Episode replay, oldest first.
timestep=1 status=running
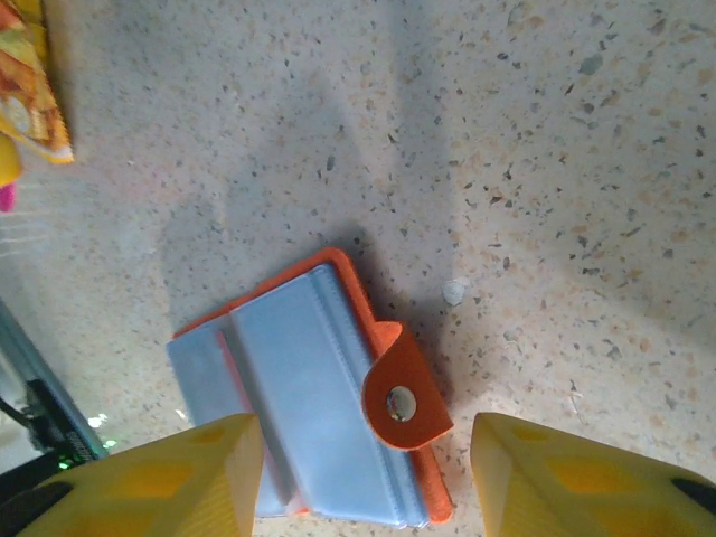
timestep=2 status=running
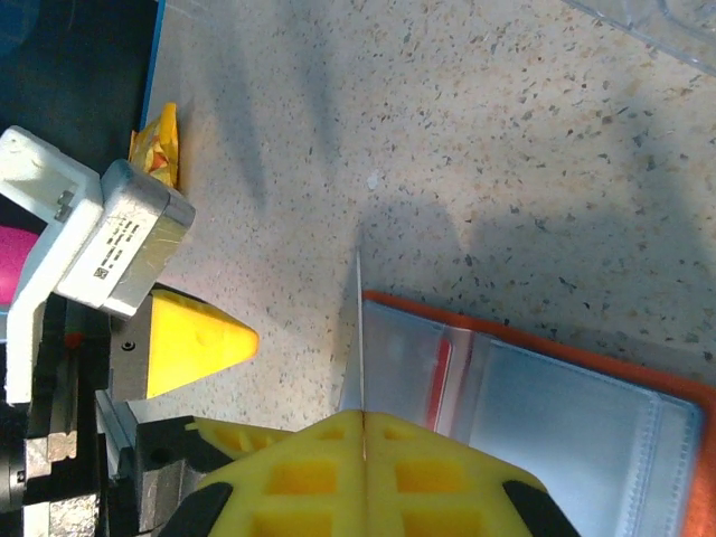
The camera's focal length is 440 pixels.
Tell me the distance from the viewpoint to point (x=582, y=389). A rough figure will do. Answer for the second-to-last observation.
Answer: Roughly 0.12 m from the viewpoint.
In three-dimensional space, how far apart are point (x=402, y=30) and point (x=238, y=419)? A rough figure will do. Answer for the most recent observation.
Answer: Looks like 0.26 m.
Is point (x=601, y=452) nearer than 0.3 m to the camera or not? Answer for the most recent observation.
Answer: yes
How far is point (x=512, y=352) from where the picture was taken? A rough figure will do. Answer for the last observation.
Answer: Estimated at 0.14 m.
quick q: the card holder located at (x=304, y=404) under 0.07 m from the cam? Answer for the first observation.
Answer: no
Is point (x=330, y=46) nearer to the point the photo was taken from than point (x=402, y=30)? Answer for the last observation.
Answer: no
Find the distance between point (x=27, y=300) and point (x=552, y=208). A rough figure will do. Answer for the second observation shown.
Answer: It comes to 0.16 m.
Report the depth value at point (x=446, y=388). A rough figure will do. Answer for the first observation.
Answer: Point (x=446, y=388) sits about 0.15 m away.
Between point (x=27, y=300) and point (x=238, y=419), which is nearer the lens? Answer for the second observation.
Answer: Point (x=27, y=300) sits closer.
